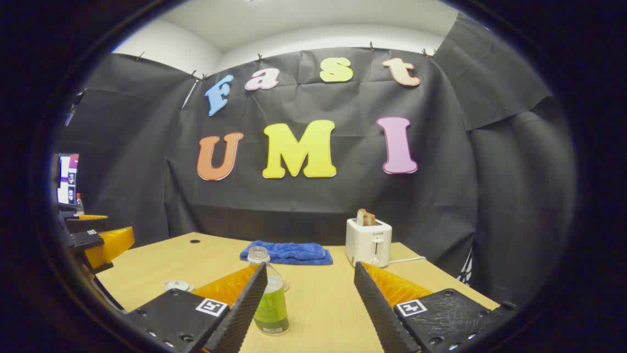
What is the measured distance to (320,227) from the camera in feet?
2.45

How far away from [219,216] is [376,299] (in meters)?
0.97

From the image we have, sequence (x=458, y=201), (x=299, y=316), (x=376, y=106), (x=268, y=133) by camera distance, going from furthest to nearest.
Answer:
(x=268, y=133), (x=376, y=106), (x=458, y=201), (x=299, y=316)

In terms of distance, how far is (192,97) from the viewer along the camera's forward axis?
44.19 inches

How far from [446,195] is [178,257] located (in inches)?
45.24

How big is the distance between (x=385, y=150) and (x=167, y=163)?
1.44 m

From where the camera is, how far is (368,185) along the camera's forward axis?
0.72m

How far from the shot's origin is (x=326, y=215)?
0.74 m

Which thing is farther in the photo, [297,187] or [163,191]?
[163,191]

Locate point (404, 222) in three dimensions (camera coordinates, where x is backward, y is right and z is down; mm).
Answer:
(-677, 404, 225)

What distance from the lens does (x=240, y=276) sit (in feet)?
0.35

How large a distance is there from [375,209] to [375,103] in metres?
0.58

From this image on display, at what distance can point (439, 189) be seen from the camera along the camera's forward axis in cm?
63.3

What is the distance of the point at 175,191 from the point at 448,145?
1.70 meters

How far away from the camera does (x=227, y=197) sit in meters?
0.86

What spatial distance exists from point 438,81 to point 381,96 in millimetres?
410

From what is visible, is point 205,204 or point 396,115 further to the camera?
point 205,204

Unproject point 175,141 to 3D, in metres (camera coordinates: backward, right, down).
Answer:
(-1.053, -1.080, -0.337)

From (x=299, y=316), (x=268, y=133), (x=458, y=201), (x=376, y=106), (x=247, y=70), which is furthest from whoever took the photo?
(x=247, y=70)

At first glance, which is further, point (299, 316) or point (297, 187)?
point (297, 187)

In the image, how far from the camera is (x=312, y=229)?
751 millimetres

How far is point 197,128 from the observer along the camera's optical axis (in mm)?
1022

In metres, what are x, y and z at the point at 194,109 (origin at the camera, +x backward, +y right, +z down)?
(-1.078, -0.950, -0.633)
